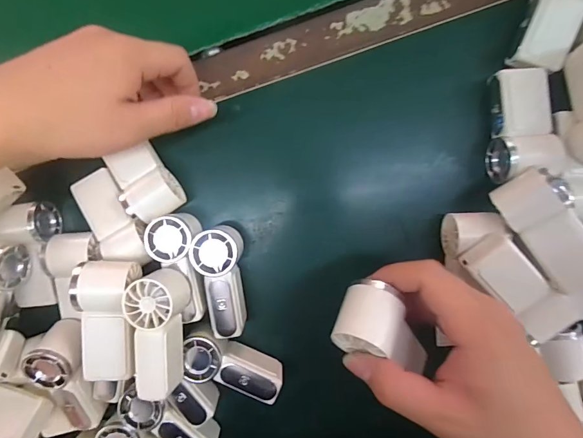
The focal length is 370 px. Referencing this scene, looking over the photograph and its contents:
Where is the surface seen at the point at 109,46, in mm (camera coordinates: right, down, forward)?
(-119, -113, 237)

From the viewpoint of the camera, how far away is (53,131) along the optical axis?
0.719ft

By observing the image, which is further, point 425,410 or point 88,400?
point 88,400

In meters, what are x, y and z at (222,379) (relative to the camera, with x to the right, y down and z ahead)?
(-0.059, 0.136, 0.319)

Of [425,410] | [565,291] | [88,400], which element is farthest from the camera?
[88,400]

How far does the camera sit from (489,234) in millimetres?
304

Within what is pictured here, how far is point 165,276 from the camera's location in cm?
30.4

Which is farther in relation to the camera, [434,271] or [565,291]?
[565,291]

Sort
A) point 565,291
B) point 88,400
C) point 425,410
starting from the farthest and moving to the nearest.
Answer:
point 88,400 > point 565,291 > point 425,410

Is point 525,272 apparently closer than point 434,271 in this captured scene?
No

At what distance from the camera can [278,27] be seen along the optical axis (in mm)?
344

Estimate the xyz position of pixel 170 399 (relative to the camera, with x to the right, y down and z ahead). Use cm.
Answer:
(-10.7, 15.9, 32.8)

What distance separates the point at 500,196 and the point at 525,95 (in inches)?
3.42

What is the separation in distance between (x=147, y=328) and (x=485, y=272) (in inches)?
10.16

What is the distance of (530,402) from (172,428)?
274mm

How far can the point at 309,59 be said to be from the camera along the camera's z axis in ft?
1.114

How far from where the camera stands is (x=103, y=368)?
0.294 meters

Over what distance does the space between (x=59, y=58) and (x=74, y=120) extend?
3.8 centimetres

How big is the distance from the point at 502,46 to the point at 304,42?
0.170 m

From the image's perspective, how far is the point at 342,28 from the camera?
1.098ft

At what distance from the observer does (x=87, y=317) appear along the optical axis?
290 mm

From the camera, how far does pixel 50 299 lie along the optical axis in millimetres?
328

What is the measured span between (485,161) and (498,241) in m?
0.084
